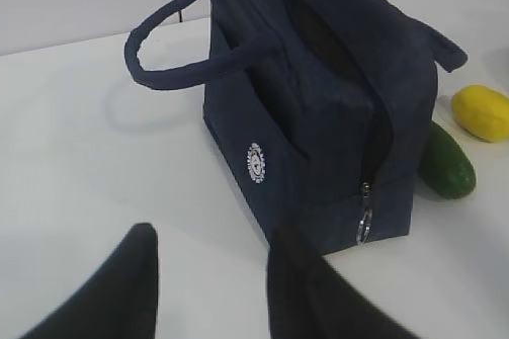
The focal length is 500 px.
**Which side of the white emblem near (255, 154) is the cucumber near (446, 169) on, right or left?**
Right

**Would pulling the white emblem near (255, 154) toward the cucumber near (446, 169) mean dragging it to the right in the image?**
Yes

